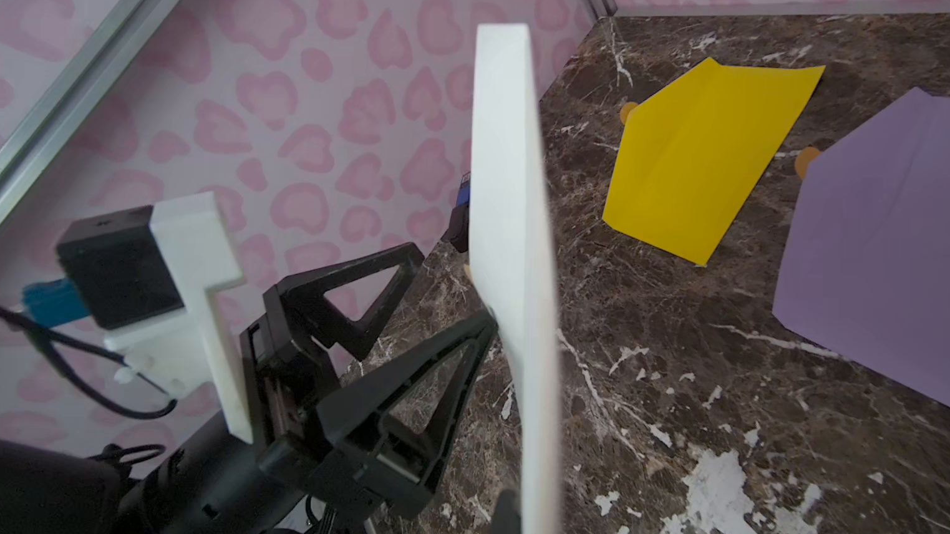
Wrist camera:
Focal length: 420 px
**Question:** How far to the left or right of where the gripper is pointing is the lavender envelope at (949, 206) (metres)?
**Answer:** right 0.313

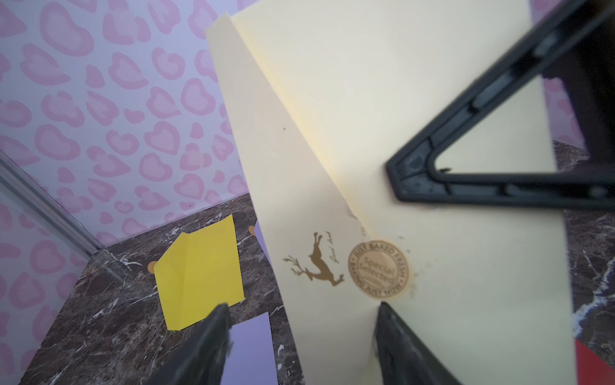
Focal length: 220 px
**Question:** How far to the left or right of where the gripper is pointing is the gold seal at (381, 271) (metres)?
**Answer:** right 0.031

